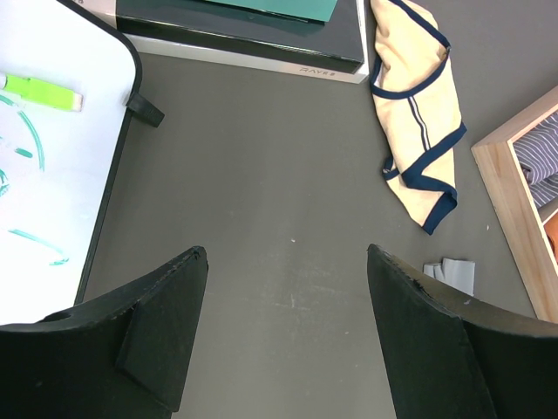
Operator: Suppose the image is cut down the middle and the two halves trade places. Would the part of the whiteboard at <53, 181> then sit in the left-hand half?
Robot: No
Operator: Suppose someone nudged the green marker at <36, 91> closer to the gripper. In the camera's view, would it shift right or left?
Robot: Right
